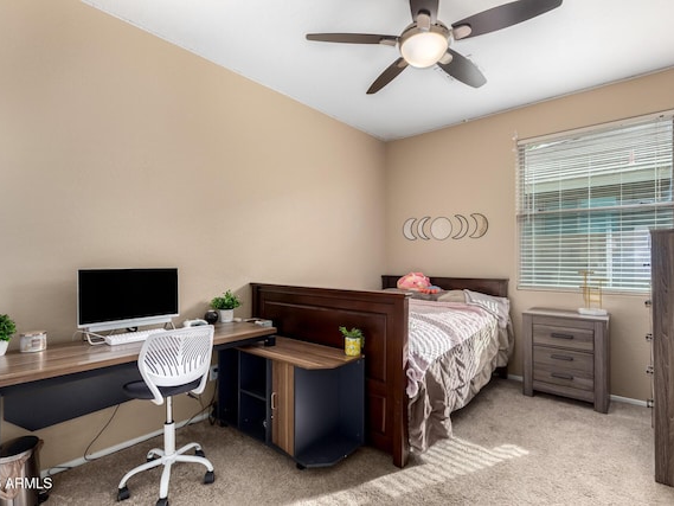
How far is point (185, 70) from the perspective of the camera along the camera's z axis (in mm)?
2740

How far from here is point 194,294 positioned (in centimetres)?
278

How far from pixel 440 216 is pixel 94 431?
3.86 meters

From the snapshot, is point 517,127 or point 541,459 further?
point 517,127

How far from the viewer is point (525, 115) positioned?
363 cm

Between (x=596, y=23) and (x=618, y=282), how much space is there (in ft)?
7.15

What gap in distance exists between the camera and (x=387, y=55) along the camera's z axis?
278 cm

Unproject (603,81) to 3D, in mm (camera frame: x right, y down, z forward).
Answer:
(2453, -1581, 3099)

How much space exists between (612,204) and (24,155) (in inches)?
179

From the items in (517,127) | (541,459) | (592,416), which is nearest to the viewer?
(541,459)

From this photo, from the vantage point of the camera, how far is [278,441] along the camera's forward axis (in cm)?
224

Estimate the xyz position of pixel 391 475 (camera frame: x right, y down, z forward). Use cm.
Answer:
(32, 132, 204)

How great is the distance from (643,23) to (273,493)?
3832 millimetres

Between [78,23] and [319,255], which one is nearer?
[78,23]

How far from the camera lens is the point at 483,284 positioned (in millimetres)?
3810

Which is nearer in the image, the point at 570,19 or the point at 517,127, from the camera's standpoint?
the point at 570,19

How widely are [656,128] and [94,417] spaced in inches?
195

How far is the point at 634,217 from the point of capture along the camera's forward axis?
3.06m

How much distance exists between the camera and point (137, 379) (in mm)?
2415

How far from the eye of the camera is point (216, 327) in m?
2.59

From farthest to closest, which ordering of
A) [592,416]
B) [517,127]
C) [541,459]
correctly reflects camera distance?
[517,127] > [592,416] > [541,459]

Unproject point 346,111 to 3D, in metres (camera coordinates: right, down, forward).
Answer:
(0.11, -1.60, 3.90)

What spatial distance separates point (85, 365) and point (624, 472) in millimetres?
3075
